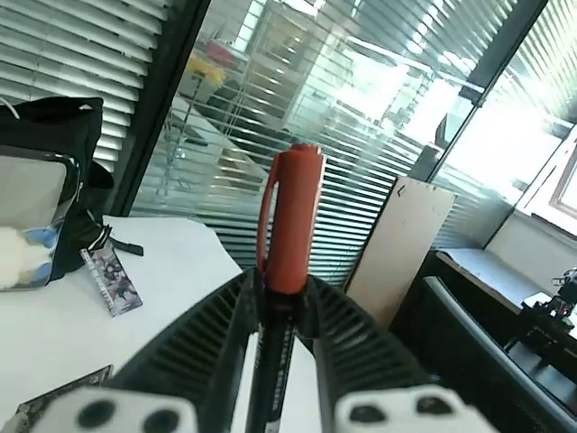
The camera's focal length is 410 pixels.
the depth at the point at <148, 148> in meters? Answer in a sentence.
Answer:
The distance between the lens and the point at <148, 148> is 0.701 m.
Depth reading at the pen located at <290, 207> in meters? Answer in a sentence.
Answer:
The camera's distance to the pen located at <290, 207> comes out to 0.118 m.
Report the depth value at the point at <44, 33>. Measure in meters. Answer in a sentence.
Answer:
Along the camera's viewing axis, the point at <44, 33> is 0.547 m out.
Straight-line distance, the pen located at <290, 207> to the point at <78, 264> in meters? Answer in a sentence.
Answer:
Between the pen located at <290, 207> and the point at <78, 264>, the distance is 0.528 m.
